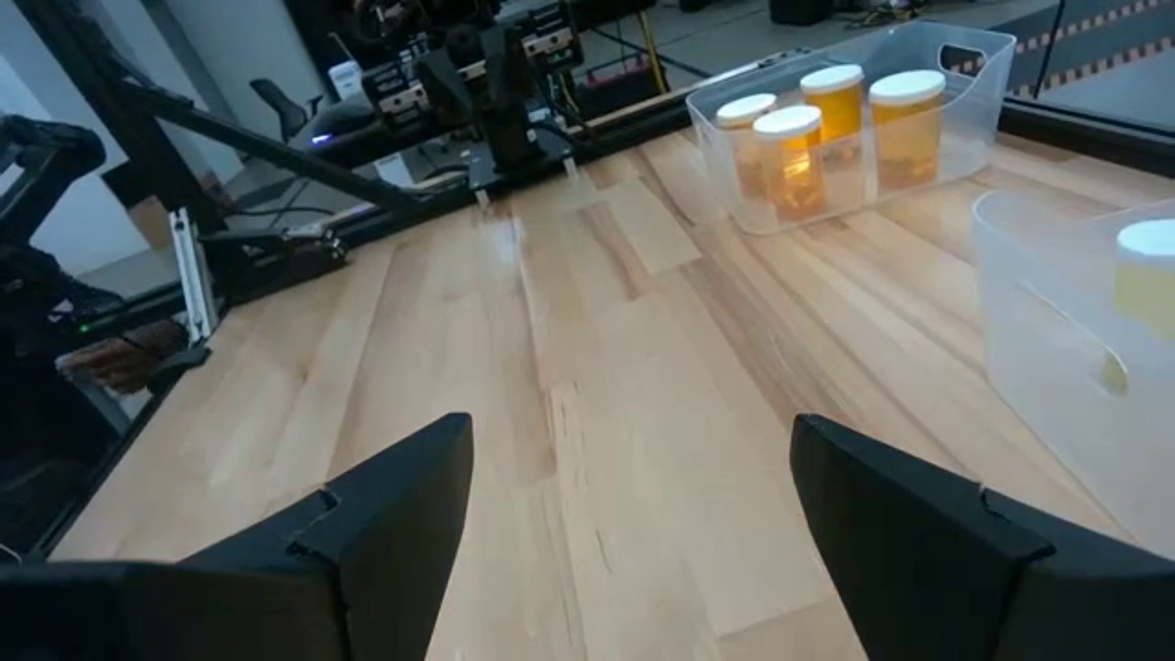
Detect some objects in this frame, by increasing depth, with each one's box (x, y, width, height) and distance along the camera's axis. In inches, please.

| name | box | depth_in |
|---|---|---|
| clear plastic bin | [973, 191, 202, 367] | 7.7 |
| clear plastic bin | [687, 22, 328, 211] | 16.4 |

